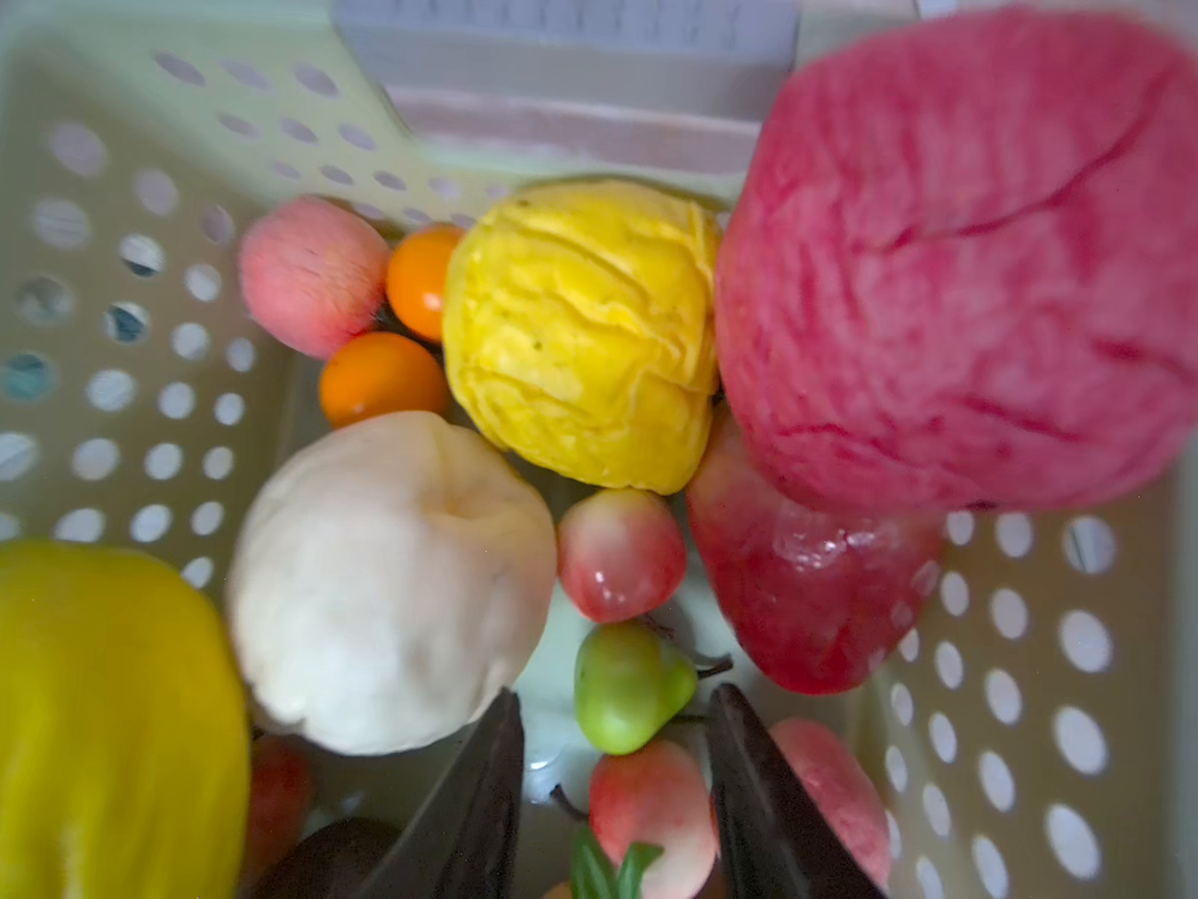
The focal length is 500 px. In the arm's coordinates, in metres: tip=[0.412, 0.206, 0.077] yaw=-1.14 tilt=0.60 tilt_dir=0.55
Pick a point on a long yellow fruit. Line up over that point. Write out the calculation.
Long yellow fruit: pixel (83, 738)
Where the gripper would land: (621, 650)
Error right in the picture ~ -0.088 m
Error up in the picture ~ 0.000 m
Picture right, in the arm's axes = (cos(yaw), sin(yaw)) = (cos(-1.14), sin(-1.14)) = (0.418, -0.909)
Picture up, in the arm's axes = (-sin(yaw), cos(yaw)) = (0.909, 0.418)
Move = error right * picture right + error up * picture up = -0.088 * (0.418, -0.909) + 0.000 * (0.909, 0.418) = (-0.037, 0.080) m
New position = tip + move = (0.412, 0.206) + (-0.037, 0.080) = (0.375, 0.286) m
Distance to move = sqrt((-0.037)**2 + 0.080**2) = 0.088 m
Lined up before moving (within 0.02 m)? 0.088 >= 0.02, so no
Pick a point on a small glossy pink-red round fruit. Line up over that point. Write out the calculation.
Small glossy pink-red round fruit: pixel (622, 545)
Where the gripper would land: (621, 650)
Error right in the picture ~ 0.000 m
Error up in the picture ~ 0.026 m
Picture right, in the arm's axes = (cos(yaw), sin(yaw)) = (cos(-1.14), sin(-1.14)) = (0.418, -0.909)
Picture up, in the arm's axes = (-sin(yaw), cos(yaw)) = (0.909, 0.418)
Move = error right * picture right + error up * picture up = 0.000 * (0.418, -0.909) + 0.026 * (0.909, 0.418) = (0.024, 0.011) m
New position = tip + move = (0.412, 0.206) + (0.024, 0.011) = (0.436, 0.217) m
Distance to move = sqrt(0.024**2 + 0.011**2) = 0.026 m
Lined up before moving (within 0.02 m)? 0.026 >= 0.02, so no
